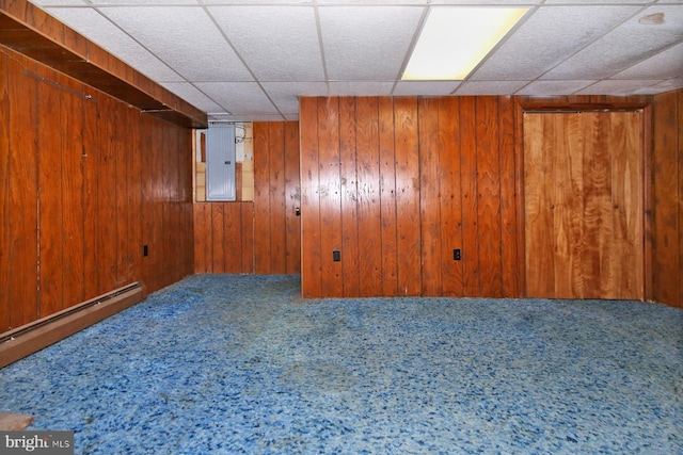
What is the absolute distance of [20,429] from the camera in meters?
1.34

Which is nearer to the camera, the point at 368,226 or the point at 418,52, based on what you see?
the point at 418,52

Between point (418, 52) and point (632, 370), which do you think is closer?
point (632, 370)

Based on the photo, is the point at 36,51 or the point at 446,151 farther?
the point at 446,151

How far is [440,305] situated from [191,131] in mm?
3853

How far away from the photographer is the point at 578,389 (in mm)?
1638

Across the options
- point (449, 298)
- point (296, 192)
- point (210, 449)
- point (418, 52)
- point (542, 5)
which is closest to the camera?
point (210, 449)

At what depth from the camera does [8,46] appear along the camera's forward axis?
78.0 inches

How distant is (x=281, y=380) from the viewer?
1.72m

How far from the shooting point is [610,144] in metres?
3.30

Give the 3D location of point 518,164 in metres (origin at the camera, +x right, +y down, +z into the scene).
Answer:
(1.76, -0.63, 3.35)

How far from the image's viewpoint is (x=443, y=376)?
1.76 m

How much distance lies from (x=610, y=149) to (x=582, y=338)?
2.08 meters

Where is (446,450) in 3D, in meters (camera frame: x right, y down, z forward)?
(0.38, 0.82, 1.23)

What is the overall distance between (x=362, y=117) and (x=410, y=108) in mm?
489

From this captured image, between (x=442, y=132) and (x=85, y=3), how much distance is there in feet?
9.38

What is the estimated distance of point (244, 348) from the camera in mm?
2119

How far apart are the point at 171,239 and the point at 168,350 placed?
220 centimetres

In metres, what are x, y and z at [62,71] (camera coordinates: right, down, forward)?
(-1.98, -1.10, 2.38)

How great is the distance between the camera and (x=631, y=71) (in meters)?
2.73

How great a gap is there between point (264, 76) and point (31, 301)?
2.28 metres

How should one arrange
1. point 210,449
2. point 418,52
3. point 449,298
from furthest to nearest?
point 449,298, point 418,52, point 210,449

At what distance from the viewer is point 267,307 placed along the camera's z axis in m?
3.06
